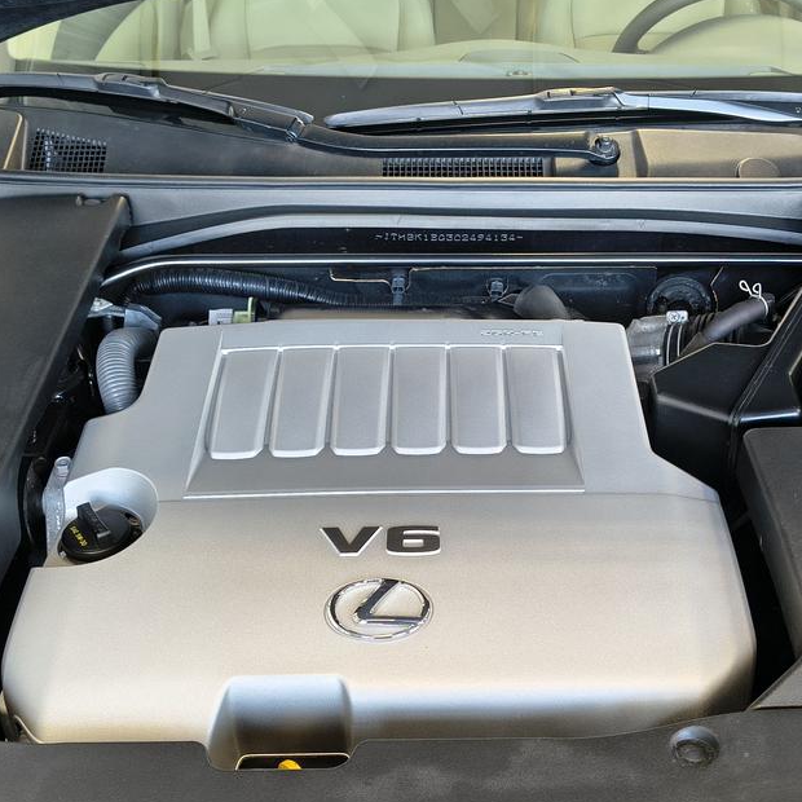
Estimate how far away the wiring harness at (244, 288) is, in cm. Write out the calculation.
Endpoints: (132, 284), (355, 297)
True span ≈ 22.2 cm
Apparent span = √((355 - 132)² + (297 - 284)²) = 223 px
Focal length ≈ 1150 px
Distance from the camera = focal length · true span / apparent span = 1150 · 22.2 / 223 = 114.5 cm
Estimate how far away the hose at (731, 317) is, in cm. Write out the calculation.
Endpoints: (691, 343), (772, 303)
True span ≈ 8.7 cm
Apparent span = √((772 - 691)² + (343 - 303)²) = 90 px
Distance from the camera = focal length · true span / apparent span = 1150 · 8.7 / 90 = 111.2 cm
